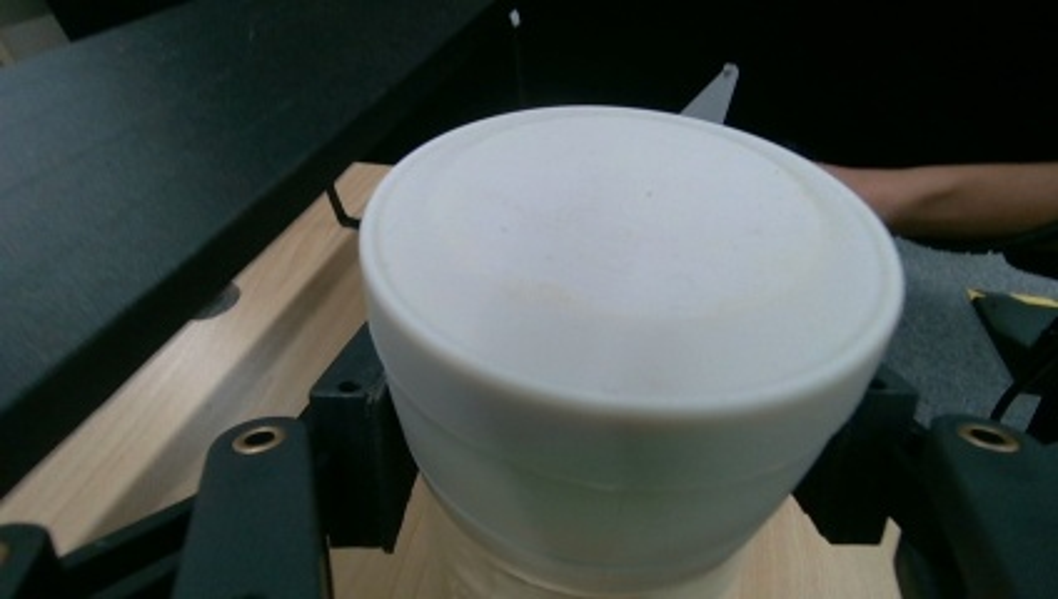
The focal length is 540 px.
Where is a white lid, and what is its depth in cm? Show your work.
Position in the image: (632, 263)
Edges: (363, 259), (897, 259)
Span in the image = 897 - 363 = 534 px
Physical span ≈ 6.3 cm
Depth = focal length × physical span / span in the image = 540 × 6.3 / 534 = 6.4 cm
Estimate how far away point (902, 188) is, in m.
0.38
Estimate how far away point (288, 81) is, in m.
0.23
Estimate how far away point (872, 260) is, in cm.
6.4
